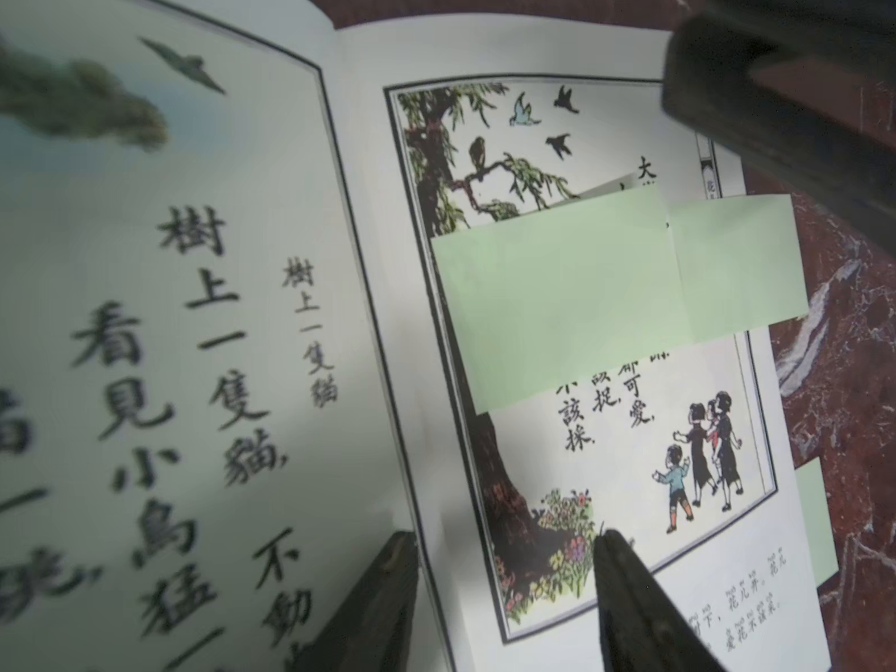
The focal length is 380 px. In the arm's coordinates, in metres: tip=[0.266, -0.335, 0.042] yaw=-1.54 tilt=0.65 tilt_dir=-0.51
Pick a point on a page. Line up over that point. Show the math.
Page: at (116, 187)
Spot straight below the gripper: (470, 504)
Offset right in the image: about -0.081 m
Offset up in the image: about 0.075 m
Image right, in the arm's axes = (cos(yaw), sin(yaw)) = (cos(-1.54), sin(-1.54)) = (0.031, -1.000)
Image up, in the arm's axes = (-sin(yaw), cos(yaw)) = (1.000, 0.031)
Move = offset right * image right + offset up * image up = -0.081 * (0.031, -1.000) + 0.075 * (1.000, 0.031) = (0.072, 0.083) m
Goal = tip + move = (0.266, -0.335) + (0.072, 0.083) = (0.338, -0.252) m
Distance to move = sqrt(0.072^2 + 0.083^2) = 0.110 m
Lined up to begin with (within 0.02 m)? 0.110 >= 0.02, so no
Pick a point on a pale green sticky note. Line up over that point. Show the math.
Pale green sticky note: at (810, 474)
Spot straight below the gripper: (470, 504)
Offset right in the image: about 0.165 m
Offset up in the image: about -0.007 m (measured parallel to the ground, though from here the point appears above the landing spot)
Image right, in the arm's axes = (cos(yaw), sin(yaw)) = (cos(-1.54), sin(-1.54)) = (0.031, -1.000)
Image up, in the arm's axes = (-sin(yaw), cos(yaw)) = (1.000, 0.031)
Move = offset right * image right + offset up * image up = 0.165 * (0.031, -1.000) + (-0.007) * (1.000, 0.031) = (-0.002, -0.165) m
Goal = tip + move = (0.266, -0.335) + (-0.002, -0.165) = (0.264, -0.500) m
Distance to move = sqrt((-0.002)^2 + (-0.165)^2) = 0.165 m
Lined up to begin with (within 0.02 m)? 0.165 >= 0.02, so no
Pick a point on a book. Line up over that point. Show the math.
Book: at (223, 164)
Spot straight below the gripper: (470, 504)
Offset right in the image: about -0.065 m
Offset up in the image: about 0.085 m
Image right, in the arm's axes = (cos(yaw), sin(yaw)) = (cos(-1.54), sin(-1.54)) = (0.031, -1.000)
Image up, in the arm's axes = (-sin(yaw), cos(yaw)) = (1.000, 0.031)
Move = offset right * image right + offset up * image up = -0.065 * (0.031, -1.000) + 0.085 * (1.000, 0.031) = (0.083, 0.068) m
Goal = tip + move = (0.266, -0.335) + (0.083, 0.068) = (0.349, -0.267) m
Distance to move = sqrt(0.083^2 + 0.068^2) = 0.107 m
Lined up to begin with (within 0.02 m)? 0.107 >= 0.02, so no
